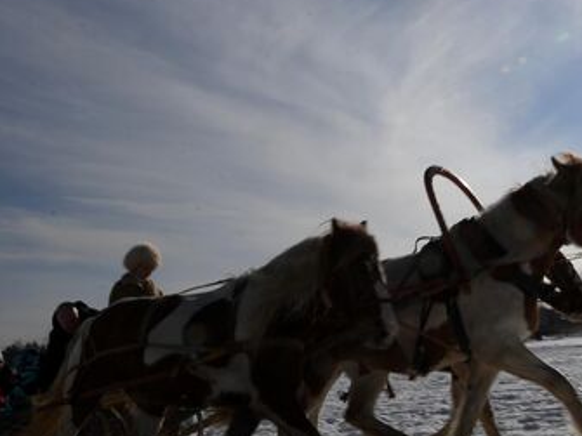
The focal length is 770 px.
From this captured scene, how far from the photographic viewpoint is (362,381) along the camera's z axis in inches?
247

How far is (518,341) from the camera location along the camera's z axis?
17.5 feet

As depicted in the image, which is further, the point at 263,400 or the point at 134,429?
the point at 134,429

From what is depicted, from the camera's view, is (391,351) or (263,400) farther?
(391,351)

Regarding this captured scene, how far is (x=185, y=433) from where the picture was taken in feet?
23.5

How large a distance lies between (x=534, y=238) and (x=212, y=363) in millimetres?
2455

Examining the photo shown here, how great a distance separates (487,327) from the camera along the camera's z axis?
17.5 ft

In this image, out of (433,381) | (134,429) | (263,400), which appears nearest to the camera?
(263,400)

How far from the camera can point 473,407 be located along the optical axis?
5.19 meters

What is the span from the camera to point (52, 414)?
19.9 ft

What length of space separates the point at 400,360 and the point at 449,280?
70 cm

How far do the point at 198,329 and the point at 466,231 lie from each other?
6.92ft

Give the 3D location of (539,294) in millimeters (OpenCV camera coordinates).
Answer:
(1817, 558, 5574)

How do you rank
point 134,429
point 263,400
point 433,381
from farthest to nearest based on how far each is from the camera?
1. point 433,381
2. point 134,429
3. point 263,400

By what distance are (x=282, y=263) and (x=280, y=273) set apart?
0.08m

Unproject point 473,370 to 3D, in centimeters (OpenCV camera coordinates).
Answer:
(127, 106, 534)

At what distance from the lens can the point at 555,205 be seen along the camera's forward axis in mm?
5570

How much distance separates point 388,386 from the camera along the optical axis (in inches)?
257

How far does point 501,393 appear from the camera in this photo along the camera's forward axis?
1171 centimetres

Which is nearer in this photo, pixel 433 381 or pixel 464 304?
pixel 464 304

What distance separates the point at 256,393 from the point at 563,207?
2.63 m

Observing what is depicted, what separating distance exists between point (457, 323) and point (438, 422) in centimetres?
420

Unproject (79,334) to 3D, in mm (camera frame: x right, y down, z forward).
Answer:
(-1479, 813, 5566)
